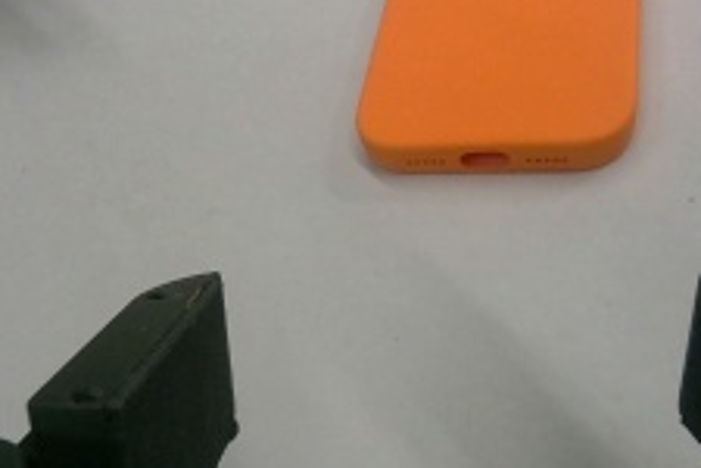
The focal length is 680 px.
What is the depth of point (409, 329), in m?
0.164
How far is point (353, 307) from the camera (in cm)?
17.0
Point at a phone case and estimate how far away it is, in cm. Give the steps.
Pixel: (500, 76)
Edge pixels: (372, 63), (634, 63)
Size in the image = 634 - 372 = 262 px
Actual size ≈ 7.1 cm
Distance from the camera = focal length · actual size / size in the image = 680 · 7.1 / 262 = 18.4 cm
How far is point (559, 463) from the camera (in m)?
0.140
